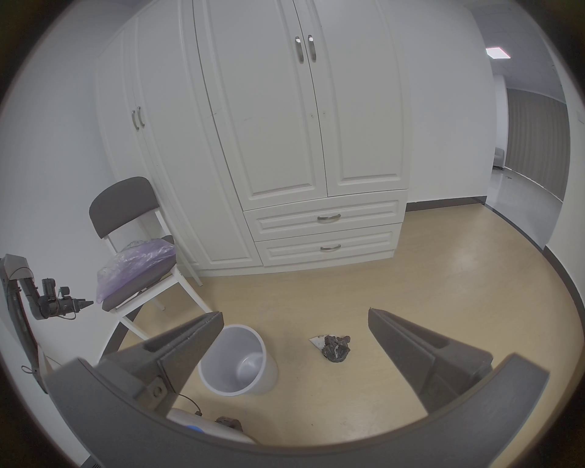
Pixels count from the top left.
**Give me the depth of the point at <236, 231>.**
31.5 inches

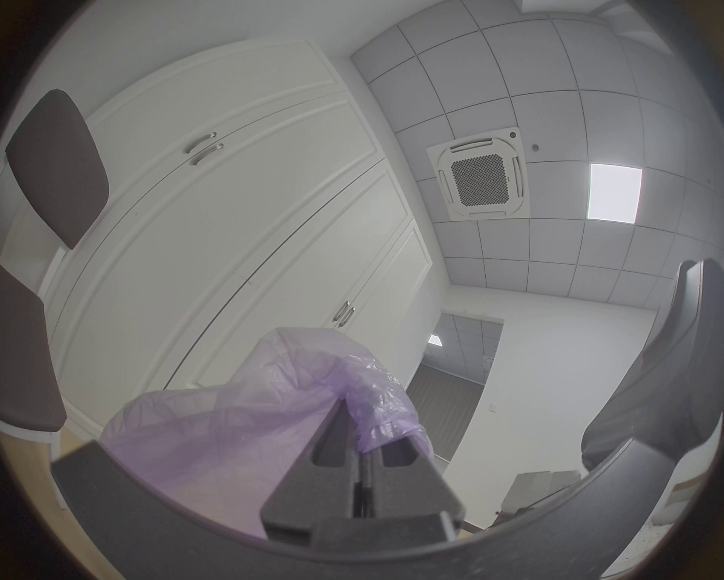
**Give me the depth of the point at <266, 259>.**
23.7 inches

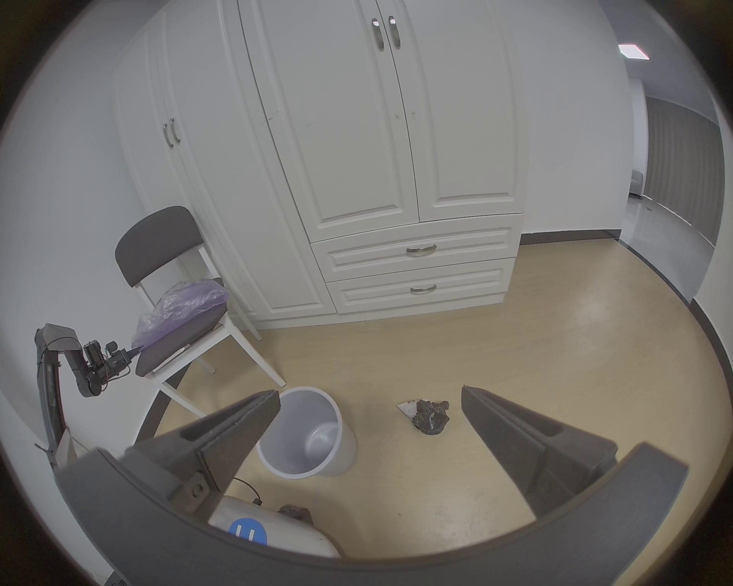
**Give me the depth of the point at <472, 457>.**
16.7 inches

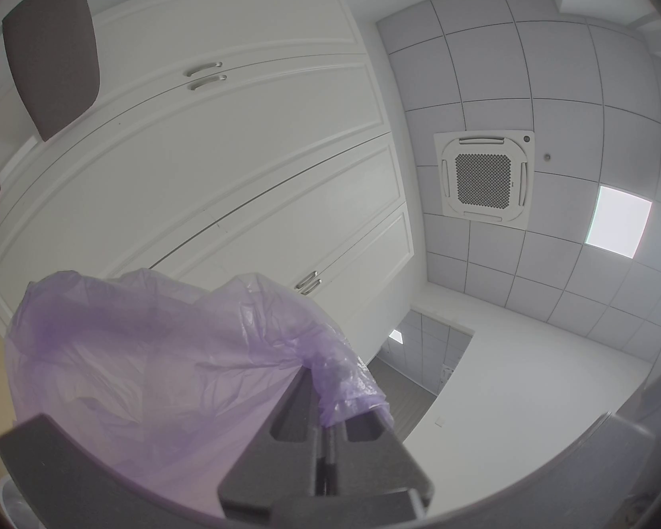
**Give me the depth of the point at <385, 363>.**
264.5 inches

